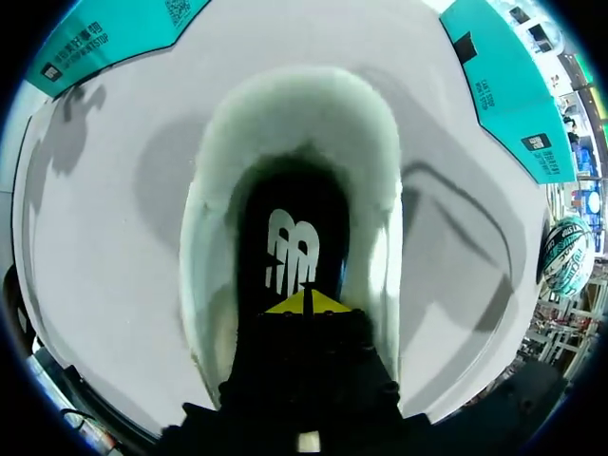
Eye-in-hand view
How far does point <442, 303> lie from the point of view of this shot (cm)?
Its depth is about 17.5cm.
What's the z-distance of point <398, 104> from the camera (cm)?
I'd say 16.0cm.
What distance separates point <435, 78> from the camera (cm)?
17.1cm from the camera.
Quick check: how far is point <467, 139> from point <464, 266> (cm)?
Approximately 15.7cm.
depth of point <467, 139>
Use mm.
It's 179mm away.
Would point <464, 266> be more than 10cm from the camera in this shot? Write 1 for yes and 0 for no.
1
